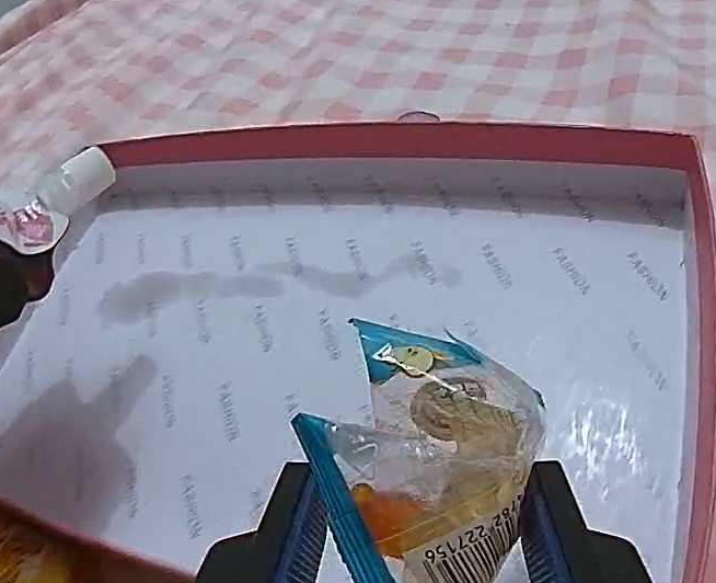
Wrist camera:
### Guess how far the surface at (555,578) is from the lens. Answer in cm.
8.5

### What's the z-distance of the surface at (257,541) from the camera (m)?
0.091

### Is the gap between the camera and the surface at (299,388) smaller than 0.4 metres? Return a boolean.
true

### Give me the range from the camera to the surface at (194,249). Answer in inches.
11.2

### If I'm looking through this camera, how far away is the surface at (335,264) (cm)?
25.6

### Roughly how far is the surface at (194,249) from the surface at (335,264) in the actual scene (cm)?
6.9

